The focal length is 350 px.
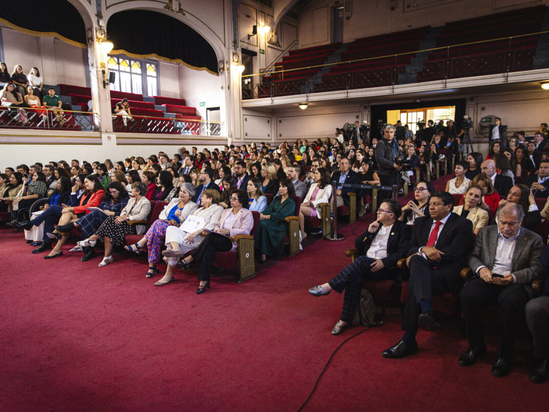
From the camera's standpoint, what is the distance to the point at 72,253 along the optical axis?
4.99 metres

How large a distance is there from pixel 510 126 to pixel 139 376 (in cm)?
1156

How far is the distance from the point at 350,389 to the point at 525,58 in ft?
30.9

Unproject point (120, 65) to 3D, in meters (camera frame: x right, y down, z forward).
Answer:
(-5.83, -5.30, 13.57)

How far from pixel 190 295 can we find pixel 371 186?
8.65ft

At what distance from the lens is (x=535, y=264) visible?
2221 millimetres

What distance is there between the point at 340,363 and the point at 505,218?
1.44 metres

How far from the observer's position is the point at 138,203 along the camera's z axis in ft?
15.1

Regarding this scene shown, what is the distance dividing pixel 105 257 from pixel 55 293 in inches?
34.7

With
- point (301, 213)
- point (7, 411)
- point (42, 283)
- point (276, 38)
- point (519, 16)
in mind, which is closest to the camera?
point (7, 411)

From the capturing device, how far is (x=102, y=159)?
9460 millimetres

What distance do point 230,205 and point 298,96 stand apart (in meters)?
8.05

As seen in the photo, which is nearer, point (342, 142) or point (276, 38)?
point (342, 142)

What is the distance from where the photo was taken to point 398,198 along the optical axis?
273 inches

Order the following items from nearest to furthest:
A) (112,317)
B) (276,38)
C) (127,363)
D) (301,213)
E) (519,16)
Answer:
(127,363), (112,317), (301,213), (519,16), (276,38)

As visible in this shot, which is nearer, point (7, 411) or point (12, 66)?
point (7, 411)

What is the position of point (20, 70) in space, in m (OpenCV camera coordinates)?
(-5.99, -3.19, 8.57)

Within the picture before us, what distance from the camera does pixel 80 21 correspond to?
30.2ft

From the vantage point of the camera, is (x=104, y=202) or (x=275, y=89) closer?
(x=104, y=202)

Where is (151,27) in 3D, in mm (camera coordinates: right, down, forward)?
(-3603, -5214, 10459)

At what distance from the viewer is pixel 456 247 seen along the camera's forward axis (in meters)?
2.49

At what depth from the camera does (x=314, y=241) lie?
16.6ft

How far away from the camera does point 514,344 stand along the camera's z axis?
7.73ft
